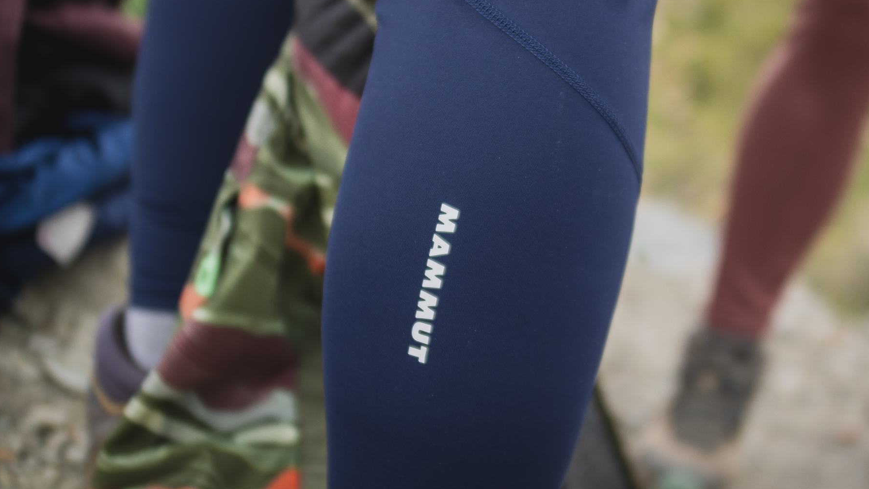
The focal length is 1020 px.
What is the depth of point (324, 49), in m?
0.534
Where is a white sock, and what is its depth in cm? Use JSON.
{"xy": [149, 334], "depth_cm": 59.5}
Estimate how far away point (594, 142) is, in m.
0.424
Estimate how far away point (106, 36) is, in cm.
84.2
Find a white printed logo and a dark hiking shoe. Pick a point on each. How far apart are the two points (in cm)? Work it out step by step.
White printed logo: pixel (432, 282), depth ≈ 41.9 cm
Dark hiking shoe: pixel (109, 382), depth ≈ 58.7 cm
Offset in the image plane ≈ 21.6 cm
Depth offset = 58.7 - 41.9 = 16.8 cm
Distance = sqrt(offset in the image plane^2 + depth offset^2) = sqrt(21.6^2 + 16.8^2) = 27.4 cm
